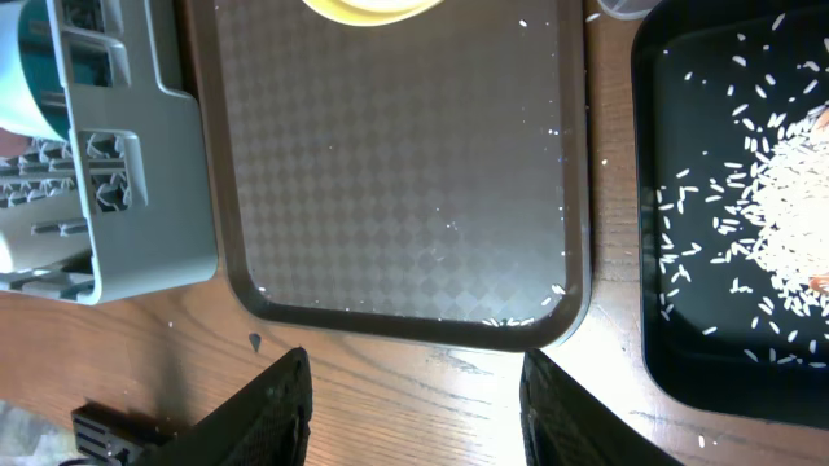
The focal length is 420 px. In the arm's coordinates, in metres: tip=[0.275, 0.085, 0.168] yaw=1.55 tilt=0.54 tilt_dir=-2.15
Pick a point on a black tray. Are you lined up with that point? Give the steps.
Black tray: pixel (704, 370)
Where the gripper would land: (547, 251)
Error right in the picture: about 0.082 m
Error up in the picture: about -0.055 m
Picture right, in the arm's axes = (cos(yaw), sin(yaw)) = (cos(1.55), sin(1.55)) = (0.021, 1.000)
Picture up, in the arm's axes = (-sin(yaw), cos(yaw)) = (-1.000, 0.021)
Move = error right * picture right + error up * picture up = 0.082 * (0.021, 1.000) + (-0.055) * (-1.000, 0.021) = (0.057, 0.081) m
Target = tip + move = (0.275, 0.085) + (0.057, 0.081) = (0.332, 0.166) m
Length of the move = sqrt(0.057^2 + 0.081^2) = 0.099 m
Lined up (within 0.02 m)? 0.099 >= 0.02, so no
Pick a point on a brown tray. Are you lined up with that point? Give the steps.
Brown tray: pixel (395, 131)
Where the gripper would land: (547, 251)
Error right in the picture: about -0.104 m
Error up in the picture: about 0.073 m
Picture right, in the arm's axes = (cos(yaw), sin(yaw)) = (cos(1.55), sin(1.55)) = (0.021, 1.000)
Picture up, in the arm's axes = (-sin(yaw), cos(yaw)) = (-1.000, 0.021)
Move = error right * picture right + error up * picture up = -0.104 * (0.021, 1.000) + 0.073 * (-1.000, 0.021) = (-0.075, -0.102) m
Target = tip + move = (0.275, 0.085) + (-0.075, -0.102) = (0.200, -0.017) m
Length of the move = sqrt((-0.075)^2 + (-0.102)^2) = 0.127 m
Lined up (within 0.02 m)? 0.127 >= 0.02, so no
